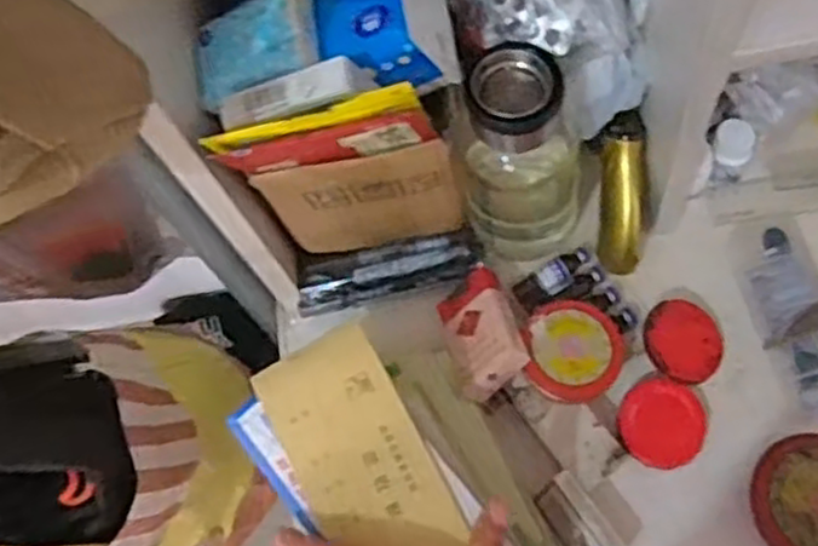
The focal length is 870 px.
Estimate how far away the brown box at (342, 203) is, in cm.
59.2
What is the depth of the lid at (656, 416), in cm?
64.0
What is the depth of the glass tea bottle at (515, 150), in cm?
63.3
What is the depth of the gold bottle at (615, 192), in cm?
66.9
